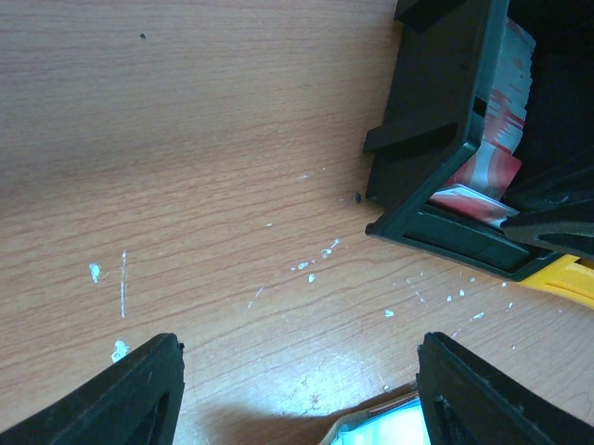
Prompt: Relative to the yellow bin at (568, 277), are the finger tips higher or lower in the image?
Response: Lower

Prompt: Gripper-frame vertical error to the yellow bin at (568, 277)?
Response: Down by 5.3 cm

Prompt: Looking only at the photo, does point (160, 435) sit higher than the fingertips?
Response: No

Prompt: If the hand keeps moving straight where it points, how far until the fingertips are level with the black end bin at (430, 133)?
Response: Approx. 9.8 cm

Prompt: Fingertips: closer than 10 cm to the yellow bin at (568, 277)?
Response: No

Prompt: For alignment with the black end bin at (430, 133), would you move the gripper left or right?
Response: Right

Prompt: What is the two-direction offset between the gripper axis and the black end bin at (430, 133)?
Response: Right by 6.0 cm and up by 3.9 cm

